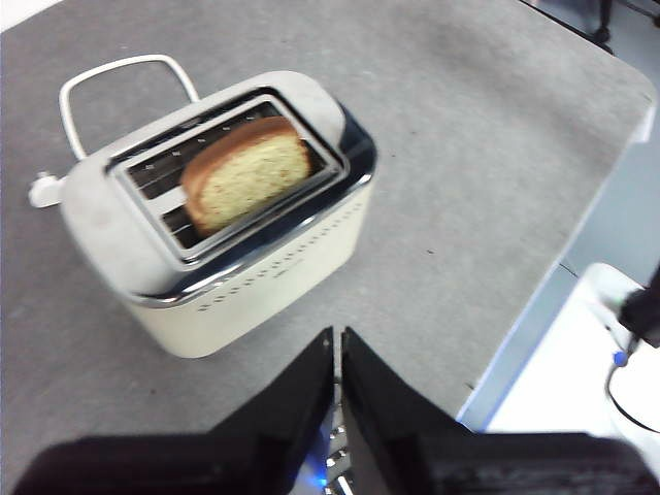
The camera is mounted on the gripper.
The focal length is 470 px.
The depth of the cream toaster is 36 centimetres.
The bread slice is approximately 6 centimetres in width.
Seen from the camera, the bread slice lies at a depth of 34 centimetres.
